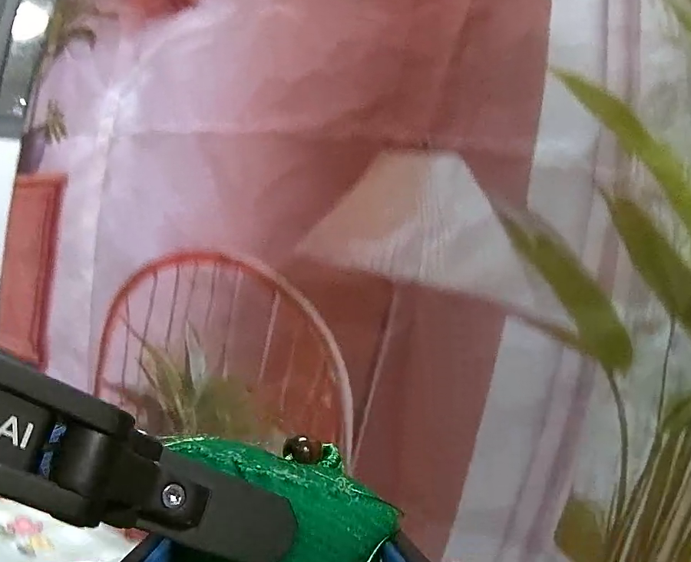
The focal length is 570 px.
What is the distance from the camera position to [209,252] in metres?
0.661

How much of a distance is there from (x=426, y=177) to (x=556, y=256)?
0.464 ft

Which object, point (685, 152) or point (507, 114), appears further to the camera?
point (507, 114)

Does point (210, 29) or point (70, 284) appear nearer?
point (210, 29)

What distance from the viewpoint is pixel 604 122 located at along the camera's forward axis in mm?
454

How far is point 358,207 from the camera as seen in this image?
0.567m

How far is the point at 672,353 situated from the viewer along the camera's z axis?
0.410 metres

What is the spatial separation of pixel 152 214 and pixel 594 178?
529 millimetres

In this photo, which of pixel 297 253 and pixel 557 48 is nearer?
pixel 557 48

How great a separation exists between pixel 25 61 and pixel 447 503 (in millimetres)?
1312

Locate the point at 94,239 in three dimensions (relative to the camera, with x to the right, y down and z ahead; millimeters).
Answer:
(-359, -71, 776)

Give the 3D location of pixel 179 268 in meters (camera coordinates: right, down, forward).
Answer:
(-0.202, -0.019, 0.685)

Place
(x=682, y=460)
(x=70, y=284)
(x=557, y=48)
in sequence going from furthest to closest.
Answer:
(x=70, y=284)
(x=557, y=48)
(x=682, y=460)

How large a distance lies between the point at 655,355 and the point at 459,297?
0.181 m

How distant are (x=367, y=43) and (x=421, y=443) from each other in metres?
0.411

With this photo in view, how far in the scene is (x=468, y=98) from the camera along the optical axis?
0.518m

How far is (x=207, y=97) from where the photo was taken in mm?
685

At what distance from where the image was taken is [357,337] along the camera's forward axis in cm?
55.5

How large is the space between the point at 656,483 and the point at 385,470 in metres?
0.258

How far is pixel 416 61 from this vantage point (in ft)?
1.796

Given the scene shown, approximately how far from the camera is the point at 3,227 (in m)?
1.010

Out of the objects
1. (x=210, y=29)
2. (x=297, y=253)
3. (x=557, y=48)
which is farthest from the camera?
(x=210, y=29)

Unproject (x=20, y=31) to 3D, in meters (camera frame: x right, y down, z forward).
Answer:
(-0.743, -0.651, 1.138)
